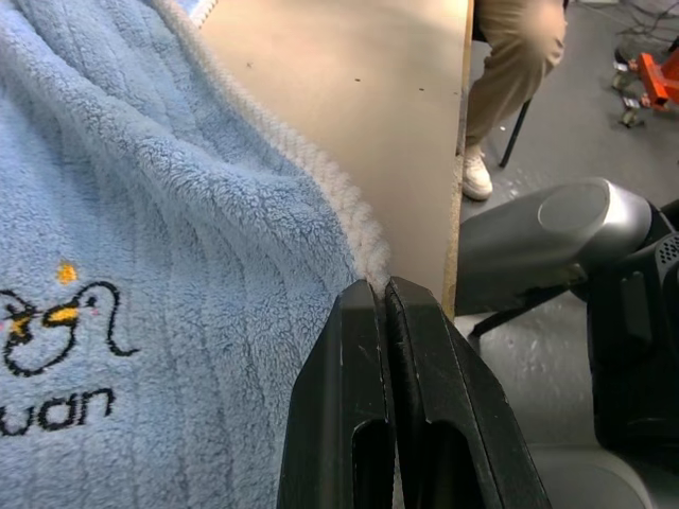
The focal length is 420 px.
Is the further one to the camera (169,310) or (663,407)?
(663,407)

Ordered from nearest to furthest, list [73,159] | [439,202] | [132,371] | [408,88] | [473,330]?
[132,371] → [73,159] → [439,202] → [408,88] → [473,330]

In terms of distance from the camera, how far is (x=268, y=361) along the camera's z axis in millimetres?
103

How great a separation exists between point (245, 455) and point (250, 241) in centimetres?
5.3

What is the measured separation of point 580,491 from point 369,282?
8.92 inches

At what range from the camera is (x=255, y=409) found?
98 mm

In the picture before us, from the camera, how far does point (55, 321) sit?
0.110m

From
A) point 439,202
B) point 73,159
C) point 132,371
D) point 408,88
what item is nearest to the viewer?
point 132,371

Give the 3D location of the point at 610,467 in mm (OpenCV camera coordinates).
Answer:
(150, 117, 227)

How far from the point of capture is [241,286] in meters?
0.113

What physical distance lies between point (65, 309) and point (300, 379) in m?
0.081

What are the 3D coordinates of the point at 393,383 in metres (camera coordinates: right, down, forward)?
(0.009, 0.021, 0.071)

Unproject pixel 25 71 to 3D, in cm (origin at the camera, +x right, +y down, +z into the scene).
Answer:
(-10.8, -6.4, 14.2)

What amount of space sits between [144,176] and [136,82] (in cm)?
5.5

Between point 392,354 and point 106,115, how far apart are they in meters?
0.121

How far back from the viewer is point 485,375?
0.216 feet

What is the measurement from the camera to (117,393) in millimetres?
101

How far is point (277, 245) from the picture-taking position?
0.361 ft

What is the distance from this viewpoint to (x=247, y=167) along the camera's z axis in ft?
0.439

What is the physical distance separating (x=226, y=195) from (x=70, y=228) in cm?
5.2

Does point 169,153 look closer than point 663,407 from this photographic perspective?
Yes

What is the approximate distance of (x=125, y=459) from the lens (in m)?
0.093

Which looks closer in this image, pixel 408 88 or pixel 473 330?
pixel 408 88
